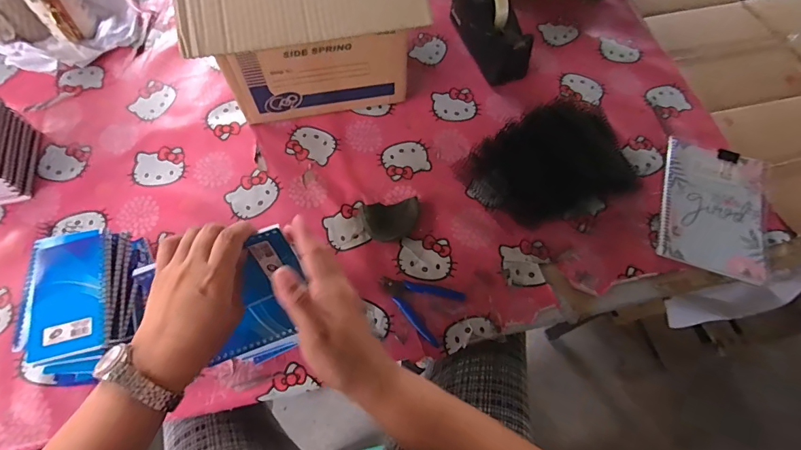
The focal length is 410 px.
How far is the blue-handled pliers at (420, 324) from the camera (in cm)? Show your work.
Opposite edges: (383, 278), (438, 346)
Physical size across the line of sight ~ 12.8 cm
Size in the image = sqrt((438 - 383)**2 + (346 - 278)**2) = 87 px
Depth = focal length * physical size / size in the image = 410 * 12.8 / 87 = 60.3 cm
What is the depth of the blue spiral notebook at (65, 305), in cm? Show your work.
Opposite edges: (62, 234), (63, 358)
Physical size across the line of sight ~ 14.1 cm
Size in the image = sqrt((63 - 62)**2 + (358 - 234)**2) = 124 px
Depth = focal length * physical size / size in the image = 410 * 14.1 / 124 = 46.6 cm
